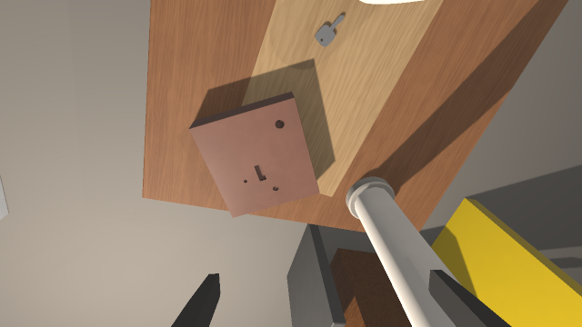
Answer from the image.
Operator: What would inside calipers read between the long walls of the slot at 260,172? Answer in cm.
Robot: 1 cm.
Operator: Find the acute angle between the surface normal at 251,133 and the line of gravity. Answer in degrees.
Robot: 0 deg.
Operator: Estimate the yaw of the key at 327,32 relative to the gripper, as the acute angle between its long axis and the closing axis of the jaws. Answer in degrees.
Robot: 46 deg.
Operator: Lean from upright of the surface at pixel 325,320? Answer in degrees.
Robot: 0 deg.
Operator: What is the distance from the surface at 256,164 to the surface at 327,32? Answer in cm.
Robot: 22 cm.
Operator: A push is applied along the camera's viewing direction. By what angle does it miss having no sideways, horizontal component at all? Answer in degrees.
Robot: 29 deg.
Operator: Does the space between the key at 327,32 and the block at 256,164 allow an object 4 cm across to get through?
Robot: Yes.
